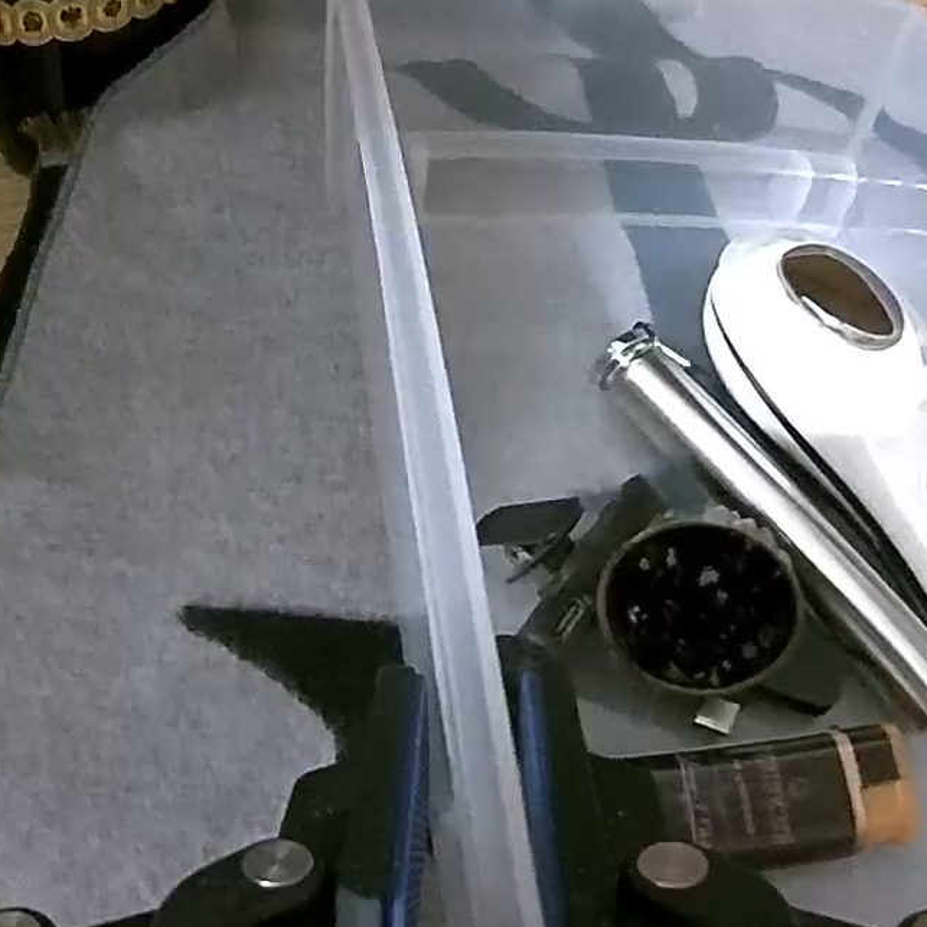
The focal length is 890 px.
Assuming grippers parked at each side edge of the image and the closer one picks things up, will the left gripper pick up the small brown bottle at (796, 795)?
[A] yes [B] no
[B]
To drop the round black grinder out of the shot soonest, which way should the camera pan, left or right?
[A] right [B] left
[B]
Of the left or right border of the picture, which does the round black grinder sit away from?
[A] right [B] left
[B]
